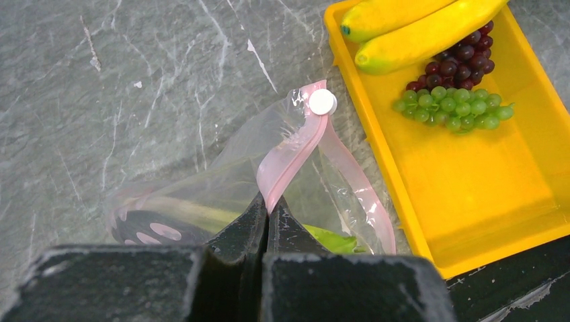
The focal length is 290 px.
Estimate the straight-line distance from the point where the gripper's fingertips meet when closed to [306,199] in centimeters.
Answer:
25.2

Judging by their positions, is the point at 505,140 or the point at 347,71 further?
the point at 505,140

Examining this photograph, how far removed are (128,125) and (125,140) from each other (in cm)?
2.2

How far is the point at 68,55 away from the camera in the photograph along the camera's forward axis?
1.436 ft

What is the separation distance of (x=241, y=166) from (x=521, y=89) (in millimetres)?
404

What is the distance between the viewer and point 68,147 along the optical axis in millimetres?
408

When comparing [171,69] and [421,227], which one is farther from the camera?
[171,69]

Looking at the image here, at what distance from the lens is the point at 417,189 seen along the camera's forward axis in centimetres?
39.9

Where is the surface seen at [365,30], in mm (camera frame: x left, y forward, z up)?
(-68, 239, 110)

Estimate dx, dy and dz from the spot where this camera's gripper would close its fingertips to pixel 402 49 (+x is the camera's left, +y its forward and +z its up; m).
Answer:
(-0.109, 0.103, 0.117)

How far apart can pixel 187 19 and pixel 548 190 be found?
1.933 ft

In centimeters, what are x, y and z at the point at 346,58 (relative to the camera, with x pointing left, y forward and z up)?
(-8.1, 37.5, 13.6)

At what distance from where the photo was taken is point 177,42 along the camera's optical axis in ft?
1.459

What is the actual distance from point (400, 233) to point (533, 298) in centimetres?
18.4

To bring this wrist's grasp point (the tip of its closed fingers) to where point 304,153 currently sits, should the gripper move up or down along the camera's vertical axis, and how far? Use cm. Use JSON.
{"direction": "up", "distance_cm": 2.2}

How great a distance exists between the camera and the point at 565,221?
34.4 centimetres

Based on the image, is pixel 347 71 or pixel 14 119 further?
pixel 14 119

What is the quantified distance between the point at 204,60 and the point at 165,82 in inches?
2.64

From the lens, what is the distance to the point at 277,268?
0.033 meters

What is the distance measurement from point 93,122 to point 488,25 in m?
0.561

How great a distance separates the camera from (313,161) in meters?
0.408

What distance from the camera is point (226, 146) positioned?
41.0 cm

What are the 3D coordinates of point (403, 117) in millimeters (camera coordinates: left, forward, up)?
(-174, 420, 67)

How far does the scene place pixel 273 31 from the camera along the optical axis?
0.451 meters

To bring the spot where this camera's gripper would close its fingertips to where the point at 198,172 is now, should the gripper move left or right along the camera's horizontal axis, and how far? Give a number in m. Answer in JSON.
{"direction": "left", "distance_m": 0.113}
